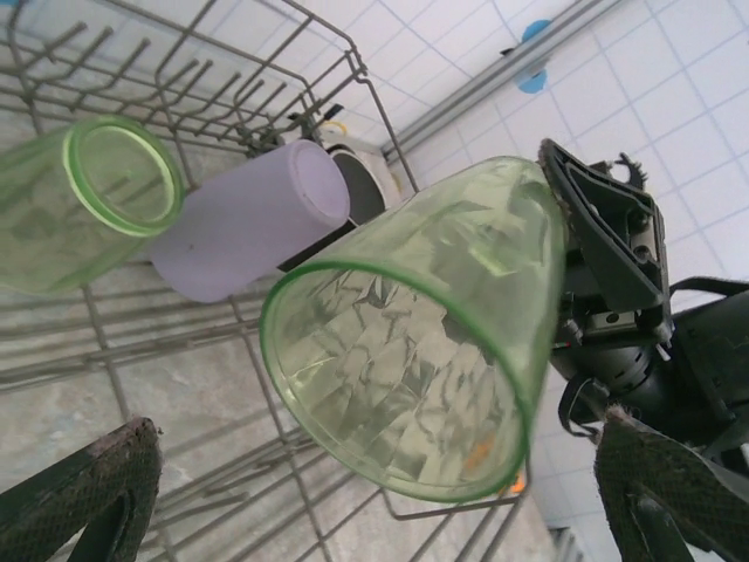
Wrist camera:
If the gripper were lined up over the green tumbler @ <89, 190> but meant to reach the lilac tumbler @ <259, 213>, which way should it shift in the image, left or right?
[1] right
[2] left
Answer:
1
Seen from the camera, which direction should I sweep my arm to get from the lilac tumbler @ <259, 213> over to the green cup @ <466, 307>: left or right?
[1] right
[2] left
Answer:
1
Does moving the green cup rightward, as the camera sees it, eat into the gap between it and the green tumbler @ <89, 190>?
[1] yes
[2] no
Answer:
2
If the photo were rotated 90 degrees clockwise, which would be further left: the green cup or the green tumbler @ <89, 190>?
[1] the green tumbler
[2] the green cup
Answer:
2
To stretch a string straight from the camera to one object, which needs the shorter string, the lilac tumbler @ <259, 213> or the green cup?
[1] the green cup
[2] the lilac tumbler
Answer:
1
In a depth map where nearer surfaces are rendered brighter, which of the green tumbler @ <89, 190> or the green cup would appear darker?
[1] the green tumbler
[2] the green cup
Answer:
1
